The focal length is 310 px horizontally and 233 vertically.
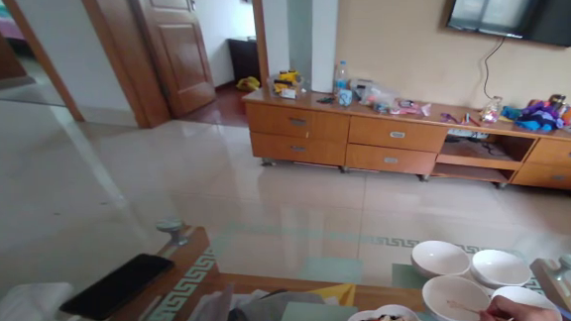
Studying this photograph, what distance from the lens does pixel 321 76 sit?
204.9 centimetres

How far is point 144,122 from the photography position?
2.734 m

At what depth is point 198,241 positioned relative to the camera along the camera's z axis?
83.1cm

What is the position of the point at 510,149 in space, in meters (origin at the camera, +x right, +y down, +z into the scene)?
(1.453, -0.149, 1.833)

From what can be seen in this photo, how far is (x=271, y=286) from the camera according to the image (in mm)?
932

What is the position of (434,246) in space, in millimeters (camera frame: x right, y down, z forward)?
(288, 218, 539)

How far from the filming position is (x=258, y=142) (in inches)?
77.02

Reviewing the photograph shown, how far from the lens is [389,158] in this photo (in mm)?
1754

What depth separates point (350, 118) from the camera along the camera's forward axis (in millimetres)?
1712

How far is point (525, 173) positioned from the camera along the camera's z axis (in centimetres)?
159.4

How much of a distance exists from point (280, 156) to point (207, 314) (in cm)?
129.8

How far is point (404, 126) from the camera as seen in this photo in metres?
1.655

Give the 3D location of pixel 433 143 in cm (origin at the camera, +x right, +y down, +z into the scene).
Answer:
(80.9, -15.1, 166.7)
